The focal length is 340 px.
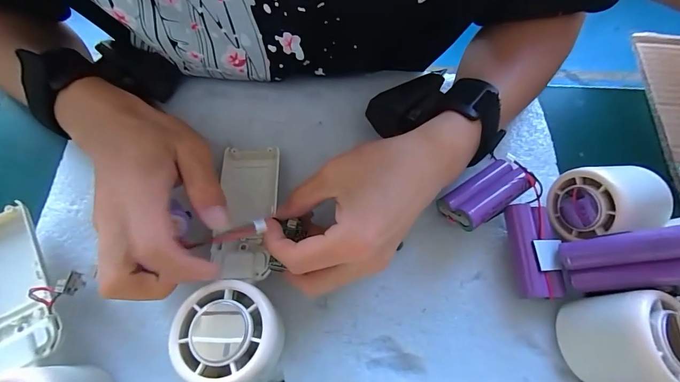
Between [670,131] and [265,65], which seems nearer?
[265,65]

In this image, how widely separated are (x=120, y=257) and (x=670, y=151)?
16.85 inches

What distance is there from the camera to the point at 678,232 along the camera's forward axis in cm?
19.3

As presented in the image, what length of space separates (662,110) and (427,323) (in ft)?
0.98

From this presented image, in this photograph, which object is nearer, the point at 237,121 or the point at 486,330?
the point at 486,330

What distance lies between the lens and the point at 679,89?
328mm

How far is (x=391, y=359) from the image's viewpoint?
9.06 inches

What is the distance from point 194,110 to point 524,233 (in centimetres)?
27.8

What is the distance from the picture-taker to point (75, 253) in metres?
0.24

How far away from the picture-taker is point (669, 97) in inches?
12.64

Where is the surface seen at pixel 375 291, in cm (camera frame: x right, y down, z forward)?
(2.5, 7.2, 24.4)

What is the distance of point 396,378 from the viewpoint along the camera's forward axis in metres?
0.23

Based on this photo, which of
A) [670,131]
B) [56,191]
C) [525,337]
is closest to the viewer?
[525,337]

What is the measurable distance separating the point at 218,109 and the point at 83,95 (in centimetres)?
9.2

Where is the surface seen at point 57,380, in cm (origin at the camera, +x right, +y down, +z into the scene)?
(-14.8, 10.0, 17.9)

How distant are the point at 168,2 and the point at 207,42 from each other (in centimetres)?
3.1

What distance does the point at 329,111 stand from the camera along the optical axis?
29.0 centimetres

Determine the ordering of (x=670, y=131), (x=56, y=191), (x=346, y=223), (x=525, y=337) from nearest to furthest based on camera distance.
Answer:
(x=346, y=223) → (x=525, y=337) → (x=56, y=191) → (x=670, y=131)

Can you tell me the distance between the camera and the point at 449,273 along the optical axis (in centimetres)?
25.2

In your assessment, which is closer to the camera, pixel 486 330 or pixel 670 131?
pixel 486 330

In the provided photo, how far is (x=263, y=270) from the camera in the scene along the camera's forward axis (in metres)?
0.22

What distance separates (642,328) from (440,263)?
115 mm

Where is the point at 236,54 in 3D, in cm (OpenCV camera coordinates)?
(-7.6, -10.0, 24.8)
